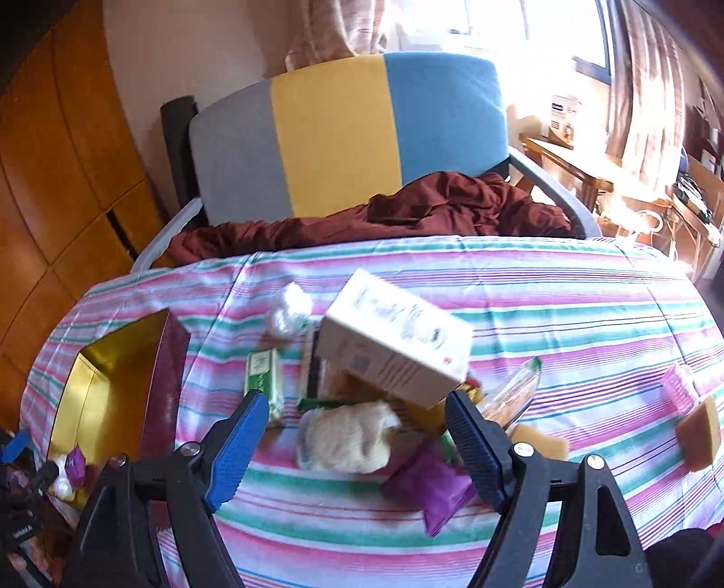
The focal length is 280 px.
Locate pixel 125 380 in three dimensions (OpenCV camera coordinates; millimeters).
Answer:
(-355, 99, 310)

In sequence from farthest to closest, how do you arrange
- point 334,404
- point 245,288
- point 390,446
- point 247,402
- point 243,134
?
point 243,134 > point 245,288 > point 334,404 > point 390,446 > point 247,402

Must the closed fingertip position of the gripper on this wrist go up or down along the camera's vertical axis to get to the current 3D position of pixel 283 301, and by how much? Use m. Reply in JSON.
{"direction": "up", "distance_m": 0.053}

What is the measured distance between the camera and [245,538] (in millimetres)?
164

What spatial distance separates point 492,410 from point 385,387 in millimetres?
81

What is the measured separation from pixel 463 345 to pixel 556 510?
0.173 metres

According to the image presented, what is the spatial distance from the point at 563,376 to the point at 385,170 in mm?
779

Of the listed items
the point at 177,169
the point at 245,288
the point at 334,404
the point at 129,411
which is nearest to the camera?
the point at 334,404

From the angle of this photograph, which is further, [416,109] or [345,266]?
[416,109]

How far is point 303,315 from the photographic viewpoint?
1.025 ft

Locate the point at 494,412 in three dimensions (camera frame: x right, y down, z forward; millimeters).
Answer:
(99, 69, 172)

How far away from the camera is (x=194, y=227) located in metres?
0.916

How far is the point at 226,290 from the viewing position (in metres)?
0.398

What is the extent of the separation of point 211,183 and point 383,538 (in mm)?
1120

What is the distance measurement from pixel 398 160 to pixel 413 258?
0.561 metres

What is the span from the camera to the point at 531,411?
0.211 m

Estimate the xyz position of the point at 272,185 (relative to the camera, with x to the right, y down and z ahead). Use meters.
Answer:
(-0.288, -0.450, 0.854)

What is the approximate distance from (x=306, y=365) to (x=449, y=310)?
0.170m

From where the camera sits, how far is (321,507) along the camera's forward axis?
185 mm

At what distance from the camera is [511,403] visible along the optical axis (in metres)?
0.178

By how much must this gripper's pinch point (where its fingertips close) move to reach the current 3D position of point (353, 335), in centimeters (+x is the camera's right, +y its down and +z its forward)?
(-0.3, -2.4, 4.2)

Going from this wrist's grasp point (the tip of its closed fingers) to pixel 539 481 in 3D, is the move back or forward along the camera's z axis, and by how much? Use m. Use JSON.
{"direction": "back", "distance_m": 0.077}

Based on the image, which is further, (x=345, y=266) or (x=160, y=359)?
(x=345, y=266)

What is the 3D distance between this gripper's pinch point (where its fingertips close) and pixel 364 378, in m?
0.069

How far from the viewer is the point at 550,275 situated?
0.317 metres

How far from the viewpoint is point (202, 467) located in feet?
0.208

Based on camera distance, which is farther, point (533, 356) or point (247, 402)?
point (533, 356)
